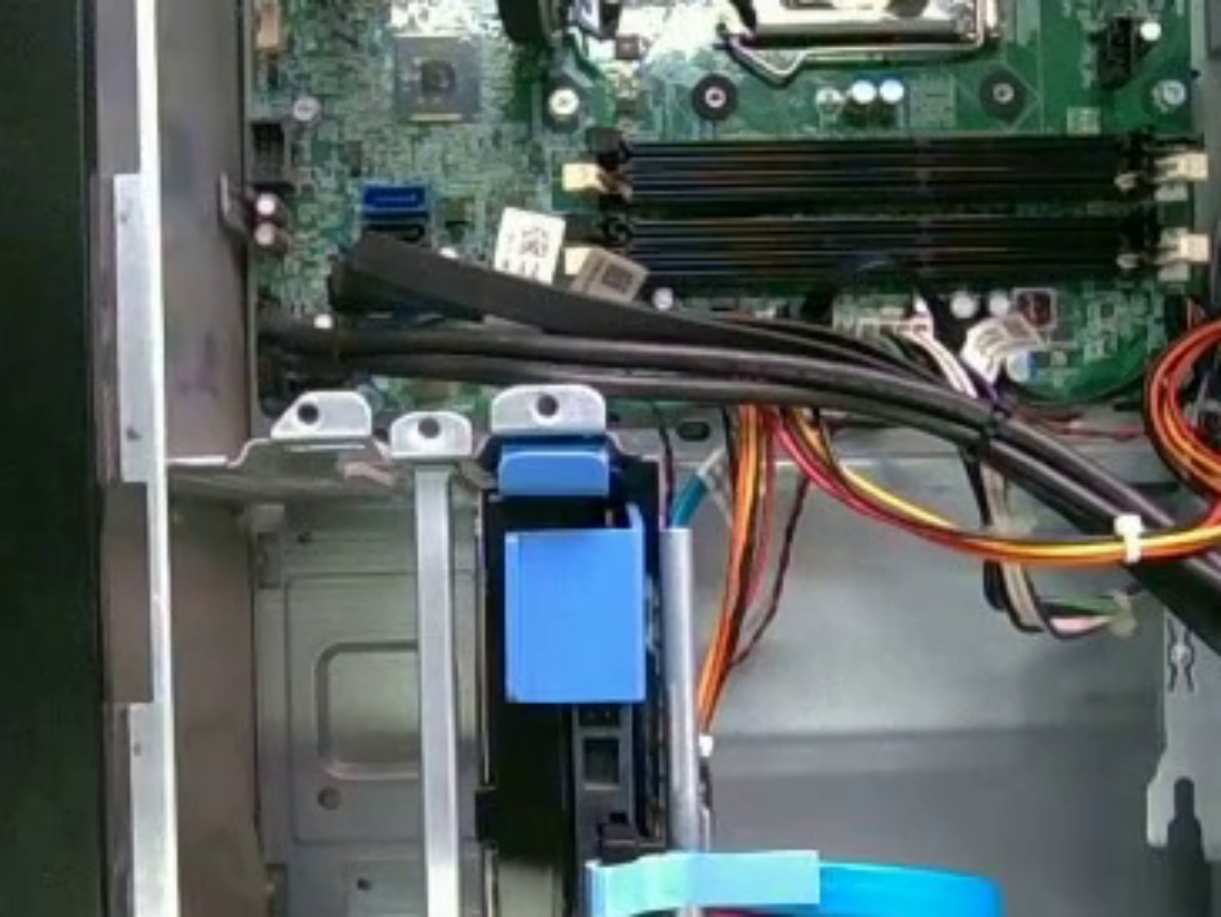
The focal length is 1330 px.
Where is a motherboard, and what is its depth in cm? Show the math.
Pixel: (791, 25)
Edge pixels: (249, 68), (1189, 68)
Size in pixels = 1189 - 249 = 940 px
Physical size ≈ 24.3 cm
Depth = focal length · physical size / size in pixels = 1330 · 24.3 / 940 = 34.4 cm
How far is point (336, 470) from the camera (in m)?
0.237
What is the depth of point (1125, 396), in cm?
33.6
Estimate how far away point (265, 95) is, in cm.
33.8
